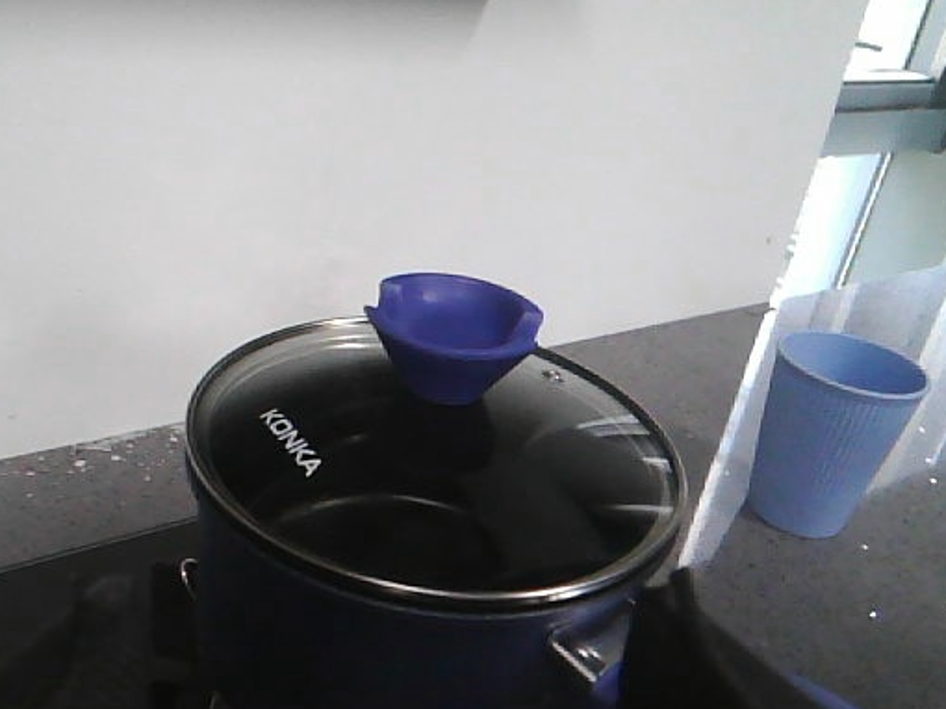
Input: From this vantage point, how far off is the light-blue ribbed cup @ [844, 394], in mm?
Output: about 489 millimetres
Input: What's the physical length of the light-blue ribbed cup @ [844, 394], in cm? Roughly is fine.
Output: about 12 centimetres
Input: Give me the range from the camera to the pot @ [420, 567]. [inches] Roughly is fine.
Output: about 10 inches
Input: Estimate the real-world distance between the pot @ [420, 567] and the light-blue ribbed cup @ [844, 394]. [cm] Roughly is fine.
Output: about 34 centimetres
